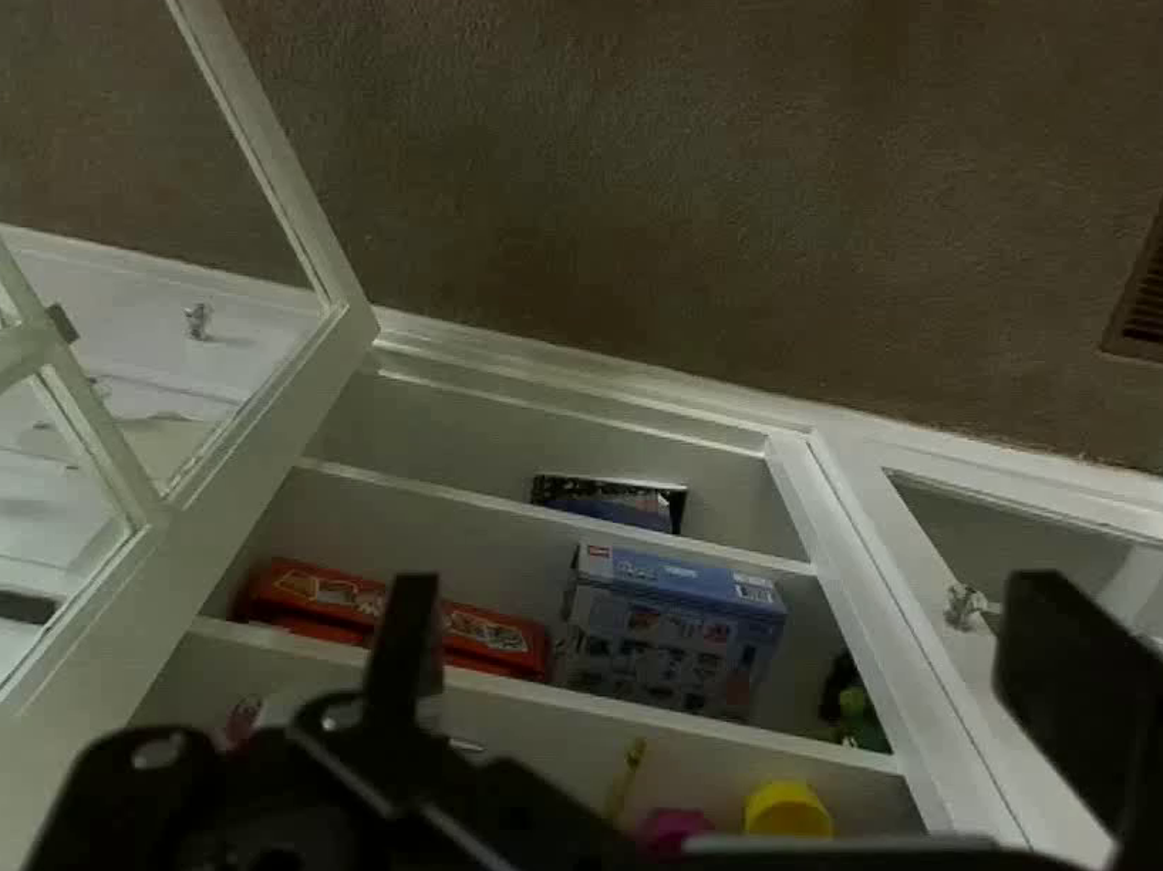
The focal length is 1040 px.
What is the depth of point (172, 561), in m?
0.620
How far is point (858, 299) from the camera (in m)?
1.307
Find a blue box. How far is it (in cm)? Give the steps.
Location: (670, 638)
Endpoints: (564, 610), (773, 654)
Size in pixels = sqrt((773 - 564)^2 + (654 - 610)^2) = 214 px
True size ≈ 19.9 cm
Depth = focal length * true size / size in pixels = 1040 * 19.9 / 214 = 96.7 cm
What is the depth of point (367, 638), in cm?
94.1
